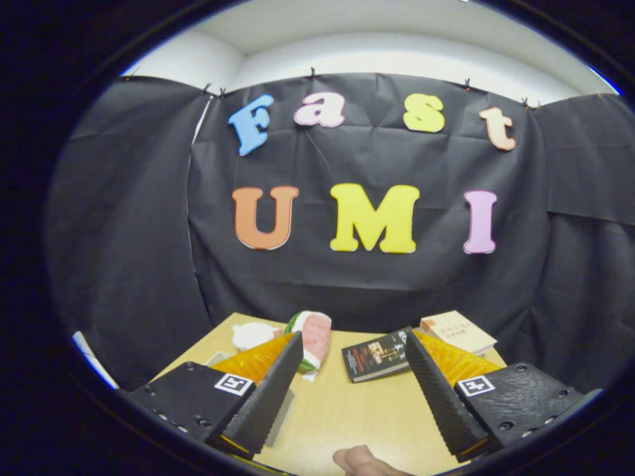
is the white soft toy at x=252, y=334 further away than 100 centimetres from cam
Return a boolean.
false
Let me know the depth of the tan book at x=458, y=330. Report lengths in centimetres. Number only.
50.3
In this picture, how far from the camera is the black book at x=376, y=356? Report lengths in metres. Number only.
0.548
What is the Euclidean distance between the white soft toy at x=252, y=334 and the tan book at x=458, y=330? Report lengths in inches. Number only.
26.9
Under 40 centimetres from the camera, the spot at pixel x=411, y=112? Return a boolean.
false
